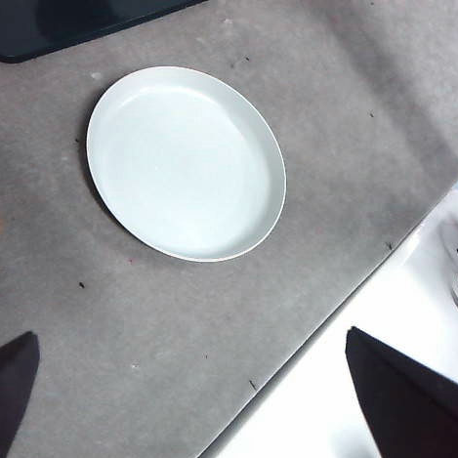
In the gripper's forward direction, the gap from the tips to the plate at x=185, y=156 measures 29.8 cm.
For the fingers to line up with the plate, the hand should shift 0.9 cm to the left.
